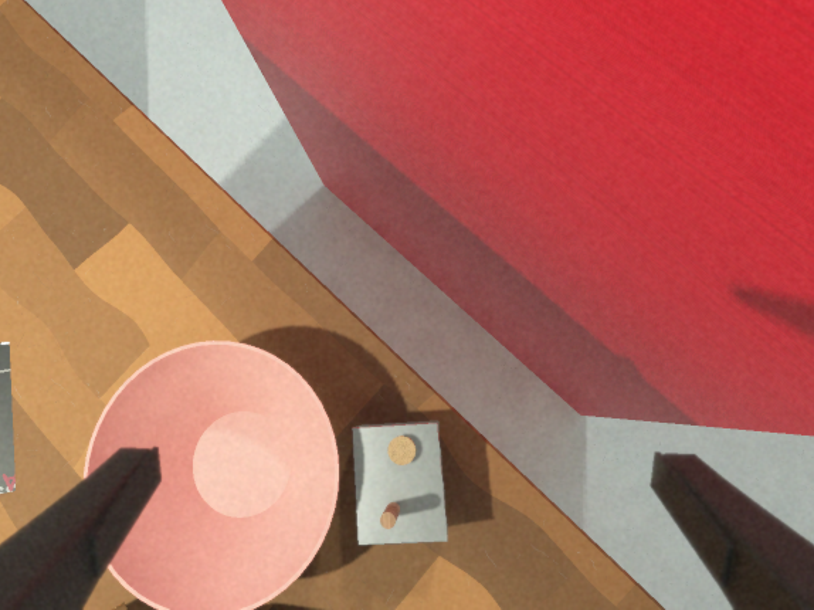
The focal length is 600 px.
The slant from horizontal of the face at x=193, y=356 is 61°.
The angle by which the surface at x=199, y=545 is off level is 53°.
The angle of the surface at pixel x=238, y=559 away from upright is 36°.
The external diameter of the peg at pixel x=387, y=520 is 0.009 m.
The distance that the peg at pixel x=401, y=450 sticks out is 0.006 m.
